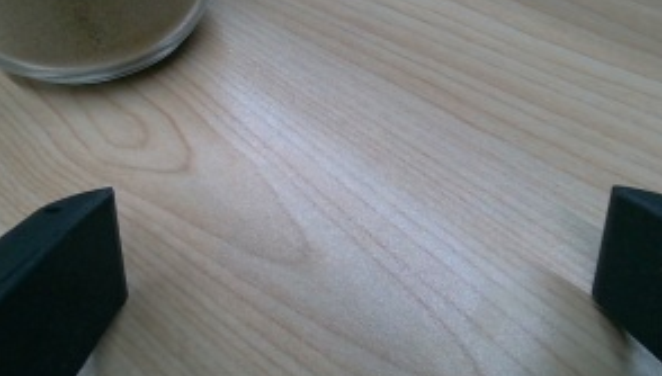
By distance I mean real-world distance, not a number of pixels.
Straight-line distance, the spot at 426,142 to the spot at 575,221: 2 inches.
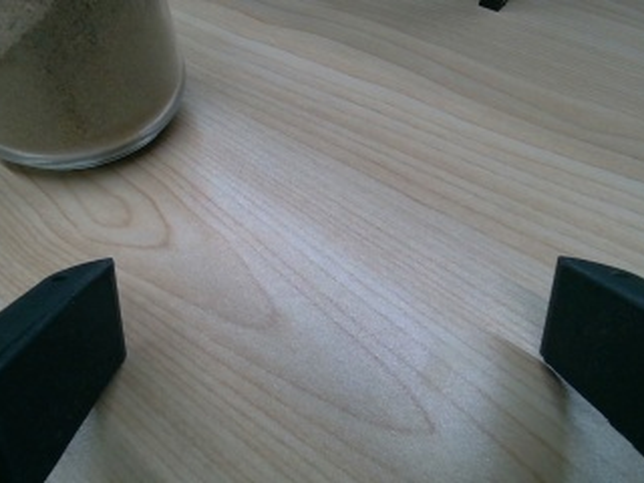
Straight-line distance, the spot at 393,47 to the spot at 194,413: 8 inches.
